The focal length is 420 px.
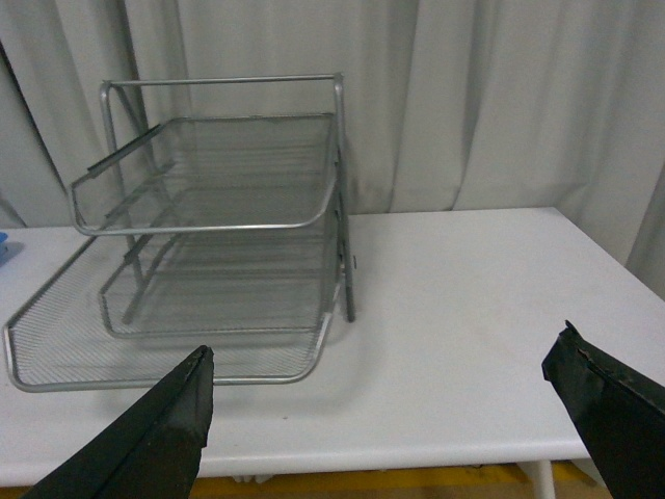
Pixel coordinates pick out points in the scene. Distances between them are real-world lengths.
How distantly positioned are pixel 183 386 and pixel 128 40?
659 mm

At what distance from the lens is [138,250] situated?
55.8cm

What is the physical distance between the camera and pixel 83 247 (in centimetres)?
44.4

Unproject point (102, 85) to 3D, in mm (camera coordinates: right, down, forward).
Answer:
(-322, -235, 571)

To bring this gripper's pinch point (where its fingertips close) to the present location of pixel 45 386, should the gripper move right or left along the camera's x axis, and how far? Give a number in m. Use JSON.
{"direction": "left", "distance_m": 0.238}

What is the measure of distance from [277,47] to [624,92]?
0.531 m

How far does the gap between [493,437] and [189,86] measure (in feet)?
1.934

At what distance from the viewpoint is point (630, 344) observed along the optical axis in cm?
46.2

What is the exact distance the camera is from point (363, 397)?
41.2cm

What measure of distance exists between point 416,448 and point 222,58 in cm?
56.0

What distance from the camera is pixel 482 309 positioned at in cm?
52.8

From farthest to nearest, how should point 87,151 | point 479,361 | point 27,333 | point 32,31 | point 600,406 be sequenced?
1. point 87,151
2. point 32,31
3. point 479,361
4. point 27,333
5. point 600,406

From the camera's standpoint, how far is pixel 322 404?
1.332 feet

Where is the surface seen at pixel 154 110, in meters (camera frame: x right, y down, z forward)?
(-0.271, -0.218, 0.623)

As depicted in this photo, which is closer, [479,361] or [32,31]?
[479,361]

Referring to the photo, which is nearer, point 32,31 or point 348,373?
point 348,373

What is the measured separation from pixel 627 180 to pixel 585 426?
2.469ft

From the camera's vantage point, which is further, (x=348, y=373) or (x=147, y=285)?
(x=147, y=285)

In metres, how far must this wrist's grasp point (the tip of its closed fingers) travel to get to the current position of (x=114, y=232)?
0.331

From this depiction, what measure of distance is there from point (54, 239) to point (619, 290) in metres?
0.876

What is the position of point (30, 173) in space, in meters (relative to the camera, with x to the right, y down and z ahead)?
(-0.496, -0.133, 0.672)

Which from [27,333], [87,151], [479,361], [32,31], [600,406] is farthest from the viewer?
[87,151]

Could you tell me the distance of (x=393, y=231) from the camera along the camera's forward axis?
711 millimetres

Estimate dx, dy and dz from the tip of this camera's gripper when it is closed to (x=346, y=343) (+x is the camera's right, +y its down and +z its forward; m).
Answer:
(0.008, 0.081, 0.379)

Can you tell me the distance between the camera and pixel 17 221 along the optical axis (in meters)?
0.722

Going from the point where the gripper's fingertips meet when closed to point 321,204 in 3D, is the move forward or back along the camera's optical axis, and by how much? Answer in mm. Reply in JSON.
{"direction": "forward", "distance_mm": 284}

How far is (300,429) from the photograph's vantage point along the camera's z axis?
383mm
